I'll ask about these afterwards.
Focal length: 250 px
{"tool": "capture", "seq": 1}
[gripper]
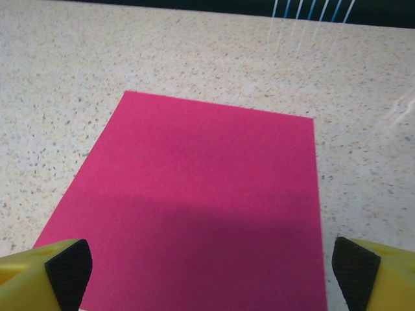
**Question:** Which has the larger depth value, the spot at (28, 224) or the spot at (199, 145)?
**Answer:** The spot at (199, 145)

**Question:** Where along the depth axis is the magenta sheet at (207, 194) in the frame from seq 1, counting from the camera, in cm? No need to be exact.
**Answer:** Roughly 19 centimetres

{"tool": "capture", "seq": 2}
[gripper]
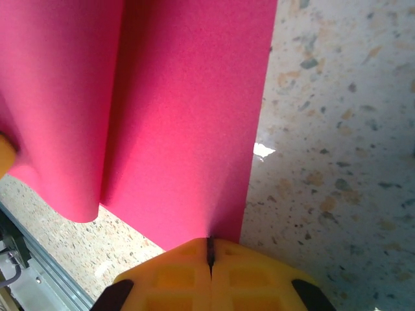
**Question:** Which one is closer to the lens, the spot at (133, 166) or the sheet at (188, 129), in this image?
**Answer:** The sheet at (188, 129)

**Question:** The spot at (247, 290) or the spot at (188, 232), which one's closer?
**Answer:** The spot at (247, 290)

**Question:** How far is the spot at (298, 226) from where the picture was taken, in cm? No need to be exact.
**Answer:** Roughly 7 centimetres

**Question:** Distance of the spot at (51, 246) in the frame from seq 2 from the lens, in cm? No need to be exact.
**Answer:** Roughly 25 centimetres

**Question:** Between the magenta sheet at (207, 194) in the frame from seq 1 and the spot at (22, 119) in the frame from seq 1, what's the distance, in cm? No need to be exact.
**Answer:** Roughly 19 centimetres

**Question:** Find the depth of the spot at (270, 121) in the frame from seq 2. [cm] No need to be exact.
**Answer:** Roughly 6 centimetres

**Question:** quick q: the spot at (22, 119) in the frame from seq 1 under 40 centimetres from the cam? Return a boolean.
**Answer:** True

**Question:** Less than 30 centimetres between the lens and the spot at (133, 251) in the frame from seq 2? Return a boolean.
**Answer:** True

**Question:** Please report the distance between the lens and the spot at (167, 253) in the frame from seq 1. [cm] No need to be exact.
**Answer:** Roughly 17 centimetres

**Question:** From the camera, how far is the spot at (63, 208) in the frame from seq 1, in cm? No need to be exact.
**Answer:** Roughly 18 centimetres

